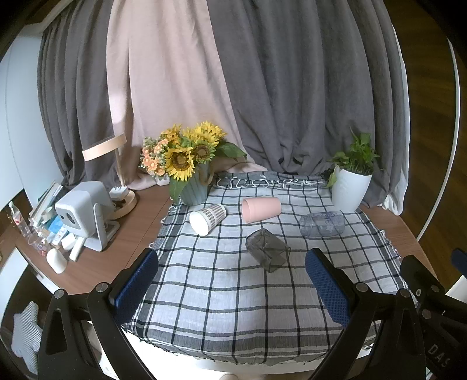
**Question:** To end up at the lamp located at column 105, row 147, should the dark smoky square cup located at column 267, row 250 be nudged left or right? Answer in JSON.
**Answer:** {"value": "left"}

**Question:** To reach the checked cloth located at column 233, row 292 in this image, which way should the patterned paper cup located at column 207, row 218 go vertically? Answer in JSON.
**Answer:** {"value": "down"}

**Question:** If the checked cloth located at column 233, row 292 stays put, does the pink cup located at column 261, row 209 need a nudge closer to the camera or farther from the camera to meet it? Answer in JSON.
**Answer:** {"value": "closer"}

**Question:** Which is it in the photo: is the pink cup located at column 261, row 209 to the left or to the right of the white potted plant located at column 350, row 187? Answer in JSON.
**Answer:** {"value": "left"}

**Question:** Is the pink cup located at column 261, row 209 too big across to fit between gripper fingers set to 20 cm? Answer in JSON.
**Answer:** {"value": false}

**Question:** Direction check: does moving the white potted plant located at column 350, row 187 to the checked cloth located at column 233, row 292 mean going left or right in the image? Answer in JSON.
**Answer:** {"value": "left"}

